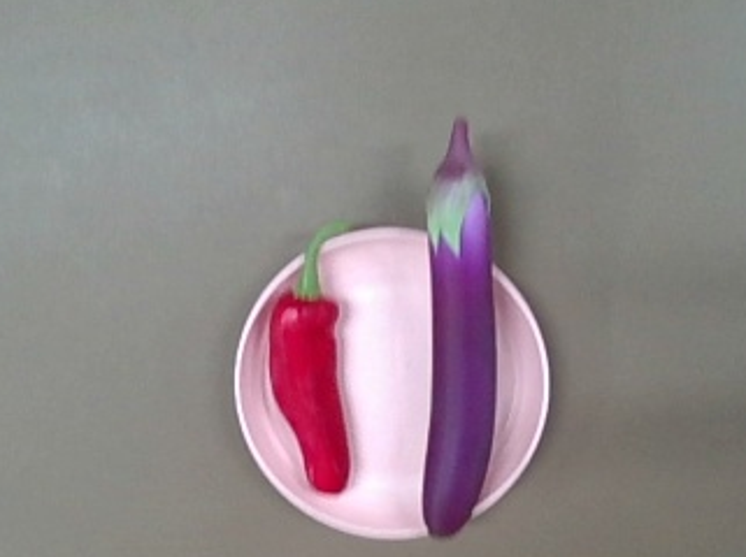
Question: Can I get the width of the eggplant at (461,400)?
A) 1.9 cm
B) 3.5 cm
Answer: B

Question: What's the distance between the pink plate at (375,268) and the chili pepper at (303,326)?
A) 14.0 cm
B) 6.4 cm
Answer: B

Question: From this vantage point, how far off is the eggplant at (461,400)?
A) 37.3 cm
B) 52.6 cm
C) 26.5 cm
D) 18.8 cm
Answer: B

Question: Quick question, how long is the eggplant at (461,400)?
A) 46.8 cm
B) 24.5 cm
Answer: B

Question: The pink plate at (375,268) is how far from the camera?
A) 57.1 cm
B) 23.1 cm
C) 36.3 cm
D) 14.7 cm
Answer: A

